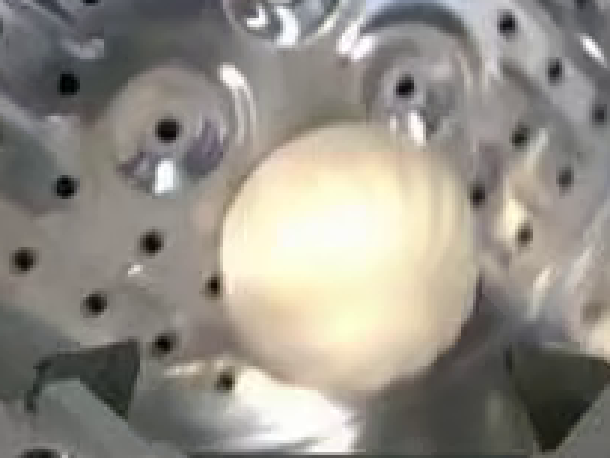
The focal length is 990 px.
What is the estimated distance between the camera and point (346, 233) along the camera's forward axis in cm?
25.5

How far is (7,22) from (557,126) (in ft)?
0.555

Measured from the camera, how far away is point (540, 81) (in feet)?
0.992

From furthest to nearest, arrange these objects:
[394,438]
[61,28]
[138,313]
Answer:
1. [394,438]
2. [138,313]
3. [61,28]

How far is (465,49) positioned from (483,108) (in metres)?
0.020

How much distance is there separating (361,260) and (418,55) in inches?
2.62

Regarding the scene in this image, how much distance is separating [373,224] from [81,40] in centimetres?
8.8

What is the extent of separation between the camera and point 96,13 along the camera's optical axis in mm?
247

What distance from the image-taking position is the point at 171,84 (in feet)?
0.852

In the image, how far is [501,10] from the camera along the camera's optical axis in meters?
0.290

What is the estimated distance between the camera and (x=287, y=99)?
0.894 ft

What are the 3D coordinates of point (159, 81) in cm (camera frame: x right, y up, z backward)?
(-3.9, 3.9, -25.8)

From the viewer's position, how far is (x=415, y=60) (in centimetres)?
28.3

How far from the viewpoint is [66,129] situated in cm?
25.4

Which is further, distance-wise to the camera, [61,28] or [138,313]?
[138,313]

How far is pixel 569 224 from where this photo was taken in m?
0.318

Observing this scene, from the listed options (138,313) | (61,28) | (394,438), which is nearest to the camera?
(61,28)

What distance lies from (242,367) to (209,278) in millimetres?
31

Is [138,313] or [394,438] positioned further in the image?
[394,438]

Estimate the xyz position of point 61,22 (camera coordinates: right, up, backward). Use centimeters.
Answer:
(-6.2, 5.2, -24.4)

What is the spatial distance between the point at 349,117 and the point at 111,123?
68 mm

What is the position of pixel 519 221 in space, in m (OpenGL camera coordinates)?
(0.067, 0.003, -0.313)
